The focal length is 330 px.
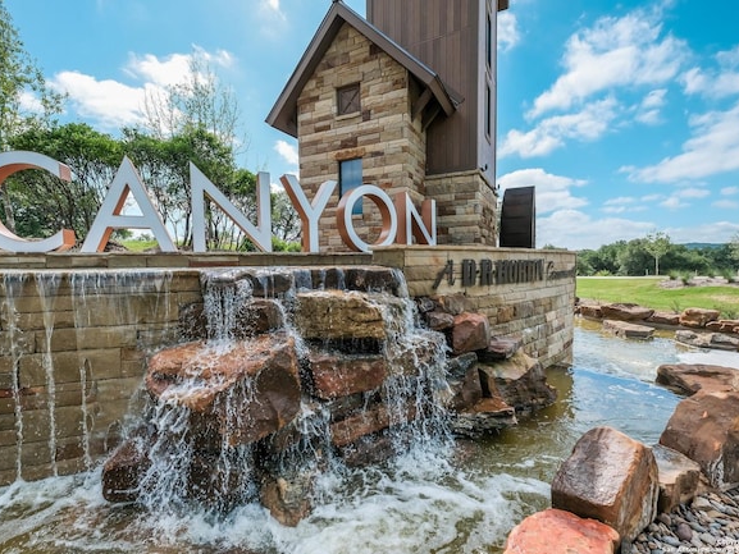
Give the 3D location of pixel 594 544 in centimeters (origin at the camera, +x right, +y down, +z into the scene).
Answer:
(153, 182, 228)

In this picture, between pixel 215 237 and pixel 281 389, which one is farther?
pixel 215 237

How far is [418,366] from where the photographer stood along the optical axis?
429 centimetres

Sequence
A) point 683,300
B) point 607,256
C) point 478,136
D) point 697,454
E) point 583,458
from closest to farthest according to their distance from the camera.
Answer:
point 583,458 → point 697,454 → point 478,136 → point 683,300 → point 607,256

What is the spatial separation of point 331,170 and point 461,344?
7.90 m

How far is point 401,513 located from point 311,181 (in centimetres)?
994

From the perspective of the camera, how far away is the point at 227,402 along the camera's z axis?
9.60 ft

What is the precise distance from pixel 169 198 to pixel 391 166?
1093 centimetres

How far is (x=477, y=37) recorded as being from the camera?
1062 cm

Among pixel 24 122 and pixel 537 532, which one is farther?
pixel 24 122

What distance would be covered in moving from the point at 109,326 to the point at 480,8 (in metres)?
13.1

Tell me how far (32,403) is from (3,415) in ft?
0.84

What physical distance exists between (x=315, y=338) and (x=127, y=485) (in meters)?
2.31

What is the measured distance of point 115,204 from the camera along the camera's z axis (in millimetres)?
5167

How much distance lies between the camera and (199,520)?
118 inches

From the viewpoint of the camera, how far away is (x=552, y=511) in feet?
8.65

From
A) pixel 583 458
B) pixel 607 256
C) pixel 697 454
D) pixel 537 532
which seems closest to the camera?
pixel 537 532

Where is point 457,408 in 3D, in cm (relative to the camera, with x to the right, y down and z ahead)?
(124, 186, 469)

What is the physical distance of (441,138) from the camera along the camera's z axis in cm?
1102

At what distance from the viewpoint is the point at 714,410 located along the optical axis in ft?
12.3

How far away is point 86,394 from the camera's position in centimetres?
368

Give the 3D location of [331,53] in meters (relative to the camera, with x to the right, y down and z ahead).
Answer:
(-1.27, -7.35, 10.79)

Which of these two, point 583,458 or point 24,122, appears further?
point 24,122
